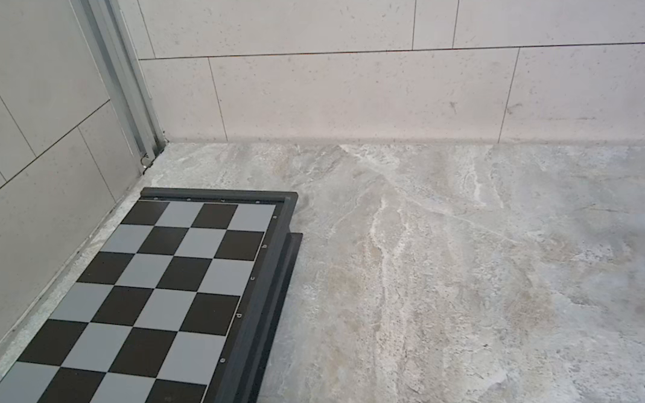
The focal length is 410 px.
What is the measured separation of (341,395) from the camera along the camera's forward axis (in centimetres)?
20.5

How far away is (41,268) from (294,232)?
232mm

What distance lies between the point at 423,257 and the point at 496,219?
0.218ft

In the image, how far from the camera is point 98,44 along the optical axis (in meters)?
0.418

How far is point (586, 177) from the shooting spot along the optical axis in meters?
0.323

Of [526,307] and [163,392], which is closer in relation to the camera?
[163,392]

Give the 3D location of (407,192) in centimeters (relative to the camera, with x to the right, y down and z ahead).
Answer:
(7.0, -0.5, 33.4)

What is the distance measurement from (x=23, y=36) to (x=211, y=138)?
181mm

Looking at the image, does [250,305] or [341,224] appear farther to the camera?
[341,224]

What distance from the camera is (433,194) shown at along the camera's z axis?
0.329 metres

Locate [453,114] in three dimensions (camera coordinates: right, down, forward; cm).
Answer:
(13.0, -7.8, 41.2)

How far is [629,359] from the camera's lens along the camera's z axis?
0.204 m

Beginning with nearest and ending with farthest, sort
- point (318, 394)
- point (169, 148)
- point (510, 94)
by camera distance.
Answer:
point (318, 394) → point (510, 94) → point (169, 148)

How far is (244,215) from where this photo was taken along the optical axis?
0.272 meters

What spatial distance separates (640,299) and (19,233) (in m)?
0.450

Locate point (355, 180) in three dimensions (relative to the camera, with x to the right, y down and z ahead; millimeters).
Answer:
(29, -14, 354)

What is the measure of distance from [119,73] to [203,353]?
13.33 inches

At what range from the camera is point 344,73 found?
1.357ft

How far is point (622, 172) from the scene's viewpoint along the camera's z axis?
12.72 inches

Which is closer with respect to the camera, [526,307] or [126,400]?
[126,400]

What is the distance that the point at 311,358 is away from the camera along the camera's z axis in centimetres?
22.4

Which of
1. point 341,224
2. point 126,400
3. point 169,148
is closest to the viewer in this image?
point 126,400

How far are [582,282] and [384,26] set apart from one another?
0.261 m
